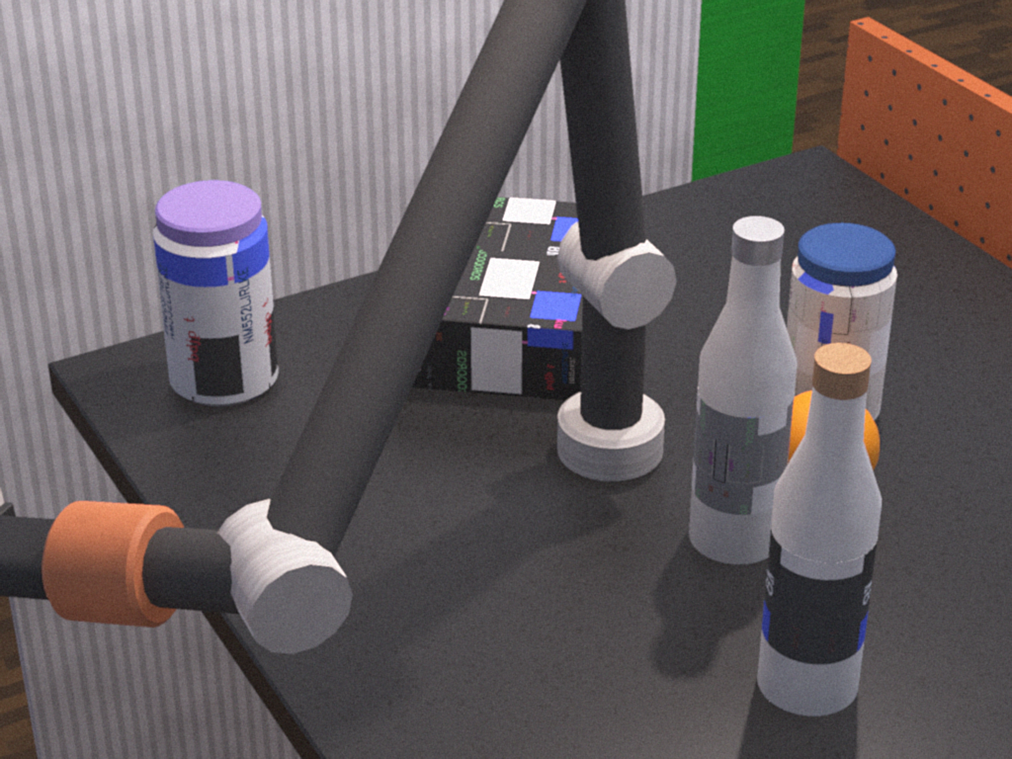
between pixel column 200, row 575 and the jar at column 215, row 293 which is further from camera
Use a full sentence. Comparing how far pixel column 200, row 575 and the jar at column 215, row 293 are from the camera, the farther is the jar at column 215, row 293.
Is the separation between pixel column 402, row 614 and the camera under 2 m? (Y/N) Y
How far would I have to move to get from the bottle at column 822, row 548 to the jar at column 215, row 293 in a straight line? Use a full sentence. The distance from the bottle at column 822, row 548 to the jar at column 215, row 293 is 0.49 m.
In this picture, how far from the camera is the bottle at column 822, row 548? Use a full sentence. From the look of it, the bottle at column 822, row 548 is 1.11 m from the camera.
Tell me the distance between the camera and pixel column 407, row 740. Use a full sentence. Looking through the camera, pixel column 407, row 740 is about 1.16 m away.
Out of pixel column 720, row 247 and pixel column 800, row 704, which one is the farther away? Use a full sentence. In terms of distance to the camera, between pixel column 720, row 247 and pixel column 800, row 704 the larger belongs to pixel column 720, row 247.
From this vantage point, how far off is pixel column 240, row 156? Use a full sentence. From the lens, pixel column 240, row 156 is about 1.74 m away.
